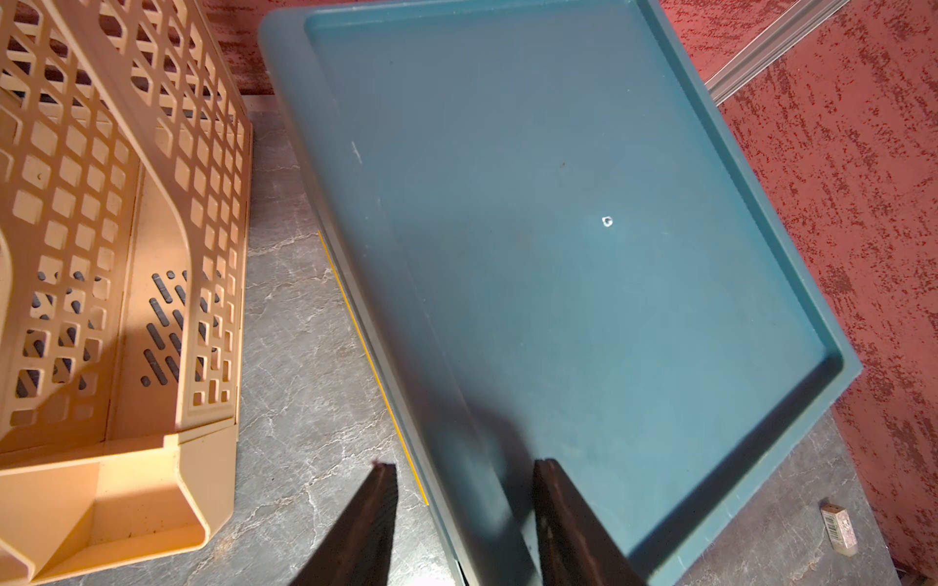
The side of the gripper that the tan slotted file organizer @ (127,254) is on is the left.
